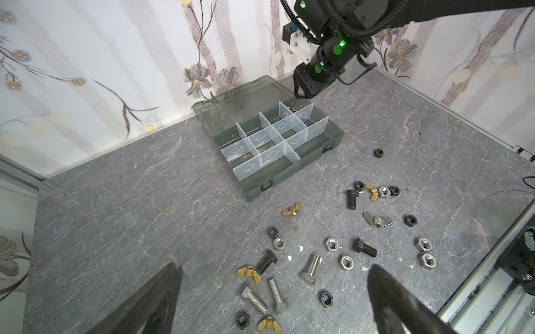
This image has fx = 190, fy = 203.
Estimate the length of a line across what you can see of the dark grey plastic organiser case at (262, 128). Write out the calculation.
True size ≈ 29.7 cm
Opposite edges: (221, 153), (309, 101)
Size in pixels = √((309 - 221)² + (153 - 101)²) = 102 px
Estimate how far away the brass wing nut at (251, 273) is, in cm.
38.0
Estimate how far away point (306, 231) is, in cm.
40.2
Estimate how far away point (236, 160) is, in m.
0.507
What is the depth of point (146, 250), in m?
0.392
